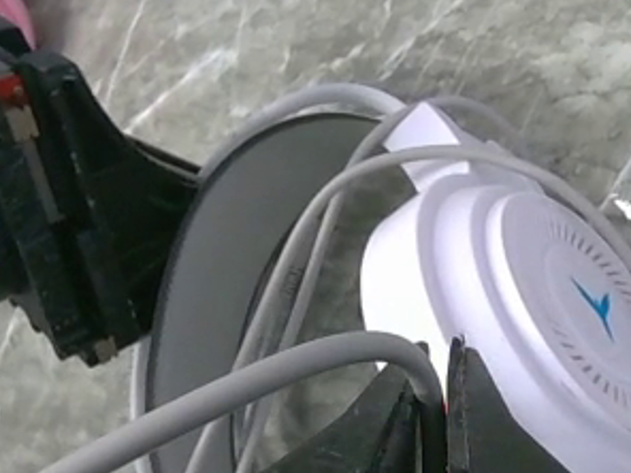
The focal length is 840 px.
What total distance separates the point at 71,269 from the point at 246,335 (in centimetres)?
6.8

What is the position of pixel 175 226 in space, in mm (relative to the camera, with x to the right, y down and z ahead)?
(-46, -3, 298)

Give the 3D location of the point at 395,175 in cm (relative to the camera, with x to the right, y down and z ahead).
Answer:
(3.0, -2.3, 31.6)

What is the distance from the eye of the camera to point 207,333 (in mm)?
307

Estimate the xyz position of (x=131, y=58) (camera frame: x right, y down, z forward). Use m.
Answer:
(-0.093, -0.092, 0.460)

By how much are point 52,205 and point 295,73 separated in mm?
137

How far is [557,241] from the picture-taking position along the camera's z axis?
0.205 meters

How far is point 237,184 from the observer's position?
29.7 cm

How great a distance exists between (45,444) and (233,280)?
20.8 cm

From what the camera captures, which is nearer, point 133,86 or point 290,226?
point 290,226

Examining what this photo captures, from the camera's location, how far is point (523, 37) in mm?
285

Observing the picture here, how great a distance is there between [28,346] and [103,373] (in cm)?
7.6

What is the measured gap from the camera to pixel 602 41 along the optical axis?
10.31 inches

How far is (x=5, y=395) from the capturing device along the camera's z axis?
498 mm

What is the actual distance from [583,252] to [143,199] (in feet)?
0.480

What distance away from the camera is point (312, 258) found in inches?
13.14

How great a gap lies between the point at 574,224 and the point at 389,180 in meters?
0.111

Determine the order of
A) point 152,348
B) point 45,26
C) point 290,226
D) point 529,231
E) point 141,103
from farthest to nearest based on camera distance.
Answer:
point 45,26, point 141,103, point 290,226, point 152,348, point 529,231

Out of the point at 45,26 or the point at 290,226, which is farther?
the point at 45,26

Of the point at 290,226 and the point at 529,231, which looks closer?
the point at 529,231

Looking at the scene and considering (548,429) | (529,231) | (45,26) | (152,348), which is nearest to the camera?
(548,429)

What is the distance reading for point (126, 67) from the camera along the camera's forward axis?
0.460 metres

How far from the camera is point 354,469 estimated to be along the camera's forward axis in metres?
0.091
